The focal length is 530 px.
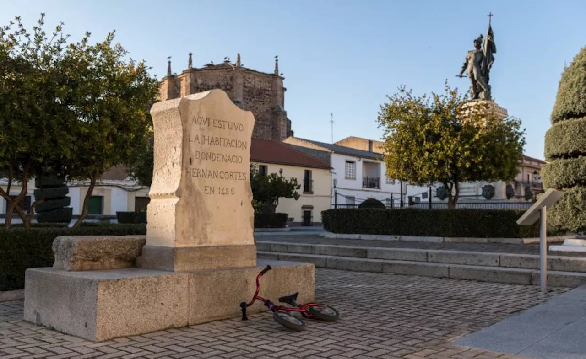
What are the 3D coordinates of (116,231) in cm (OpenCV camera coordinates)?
(-323, 95, 966)

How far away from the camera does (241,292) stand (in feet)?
21.1

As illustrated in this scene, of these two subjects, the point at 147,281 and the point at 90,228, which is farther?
the point at 90,228

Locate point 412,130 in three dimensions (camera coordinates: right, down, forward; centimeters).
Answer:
(435, -180, 1922)

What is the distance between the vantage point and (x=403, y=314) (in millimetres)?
6691

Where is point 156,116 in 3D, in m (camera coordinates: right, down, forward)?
(-1.69, -0.78, 6.55)

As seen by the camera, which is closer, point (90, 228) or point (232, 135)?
point (232, 135)

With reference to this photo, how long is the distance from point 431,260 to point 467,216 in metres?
4.79

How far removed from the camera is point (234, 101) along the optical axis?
193ft

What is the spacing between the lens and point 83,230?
9.20 meters

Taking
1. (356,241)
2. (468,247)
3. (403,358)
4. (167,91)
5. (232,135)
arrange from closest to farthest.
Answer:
(403,358)
(232,135)
(468,247)
(356,241)
(167,91)

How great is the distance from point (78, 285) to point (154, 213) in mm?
1396

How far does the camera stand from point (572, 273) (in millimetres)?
9242

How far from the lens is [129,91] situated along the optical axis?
1040 centimetres

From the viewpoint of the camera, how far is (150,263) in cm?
630

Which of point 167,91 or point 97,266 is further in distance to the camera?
point 167,91

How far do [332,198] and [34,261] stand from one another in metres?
42.9

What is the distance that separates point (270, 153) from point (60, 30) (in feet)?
118

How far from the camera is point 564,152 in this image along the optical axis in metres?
12.5

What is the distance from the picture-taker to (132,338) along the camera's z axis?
527cm

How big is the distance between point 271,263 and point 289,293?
0.50 meters

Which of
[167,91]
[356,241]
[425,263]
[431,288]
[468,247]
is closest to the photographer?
[431,288]

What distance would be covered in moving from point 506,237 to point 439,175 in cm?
364
